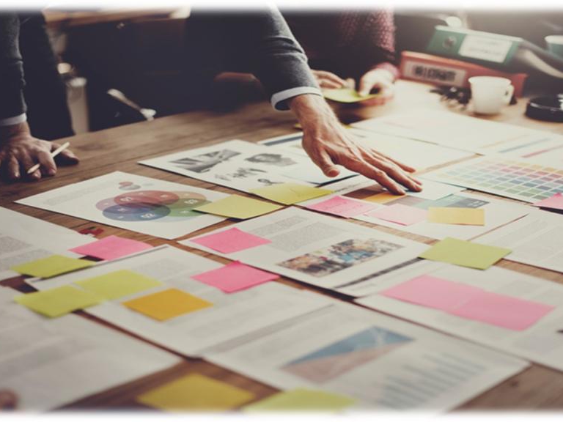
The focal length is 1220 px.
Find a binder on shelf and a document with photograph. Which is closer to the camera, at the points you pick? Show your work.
Binder on shelf: at (449, 70), depth ≈ 220.6 cm
Document with photograph: at (369, 361), depth ≈ 119.7 cm
Compare the depths: 119.7 < 220.6
Closer to the camera: document with photograph
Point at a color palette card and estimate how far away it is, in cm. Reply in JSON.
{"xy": [534, 182], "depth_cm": 165.2}
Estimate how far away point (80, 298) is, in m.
1.296
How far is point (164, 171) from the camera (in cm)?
168.5
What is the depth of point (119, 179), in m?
1.641
